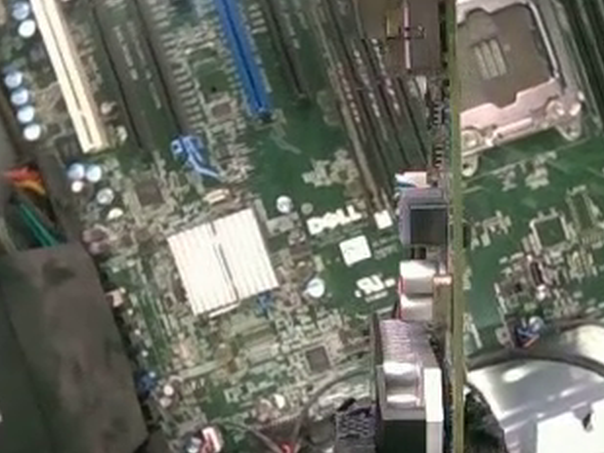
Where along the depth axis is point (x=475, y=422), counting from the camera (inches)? 5.6 inches.
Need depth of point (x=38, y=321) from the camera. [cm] 29.9 centimetres.
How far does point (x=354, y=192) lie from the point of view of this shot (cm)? 38.4 centimetres.
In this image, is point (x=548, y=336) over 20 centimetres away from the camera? Yes.
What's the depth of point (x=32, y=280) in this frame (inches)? 12.0 inches.
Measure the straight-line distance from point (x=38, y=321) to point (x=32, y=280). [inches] 0.7 inches.
